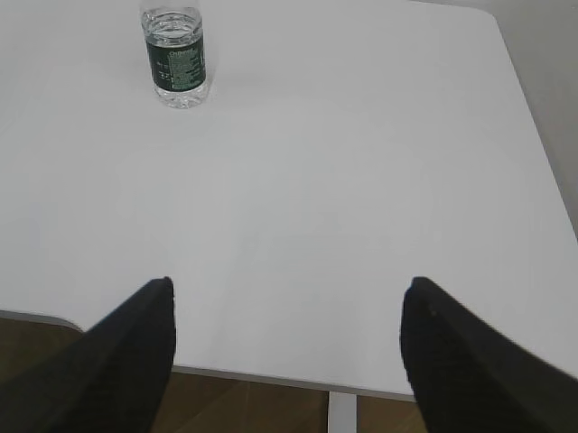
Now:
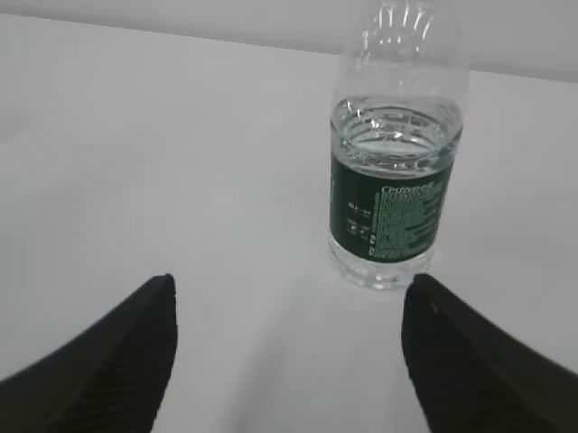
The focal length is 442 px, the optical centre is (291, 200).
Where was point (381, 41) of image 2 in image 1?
out of view
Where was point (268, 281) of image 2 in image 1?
[125, 110]
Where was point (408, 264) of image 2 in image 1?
[193, 92]
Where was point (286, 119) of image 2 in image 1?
[119, 18]
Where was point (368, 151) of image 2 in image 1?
[161, 36]
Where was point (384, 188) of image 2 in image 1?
[170, 53]
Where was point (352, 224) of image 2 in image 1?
[161, 73]
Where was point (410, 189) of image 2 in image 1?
[182, 52]
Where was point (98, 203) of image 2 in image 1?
[5, 80]
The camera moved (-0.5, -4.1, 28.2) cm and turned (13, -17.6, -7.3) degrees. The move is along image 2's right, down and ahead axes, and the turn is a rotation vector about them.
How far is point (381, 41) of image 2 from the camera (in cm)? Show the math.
Match in image 1: out of view, so can't triangulate
Depth ≈ 49.7 cm
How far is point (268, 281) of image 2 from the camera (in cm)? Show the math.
Match in image 1: (125, 110)
Lens distortion: small
Corrected for the turn = (125, 110) rotated by (-13, 17.6, 7.3) degrees = (275, 204)
Disparity in y = 204 - 281 = -77 px
Pixels from centre = 204 - 200 = 4 px
Depth = (focal length * move down - pixels from centre * move ahead) / disparity = (442 * (-4.1) - 4 * 28.2) / (-77) = (-1812.2 - 112.8) / (-77) = -1925 / (-77) = 25.0 cm
